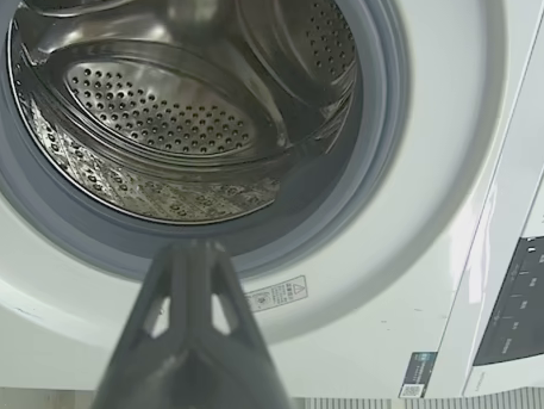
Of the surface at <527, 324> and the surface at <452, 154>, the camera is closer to the surface at <452, 154>.
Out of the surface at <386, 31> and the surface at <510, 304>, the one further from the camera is the surface at <510, 304>.
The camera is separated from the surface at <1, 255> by 51 cm.
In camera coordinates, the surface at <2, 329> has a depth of 53 cm.
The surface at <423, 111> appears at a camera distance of 46 cm.
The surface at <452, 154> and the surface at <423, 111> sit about 5 cm from each other.
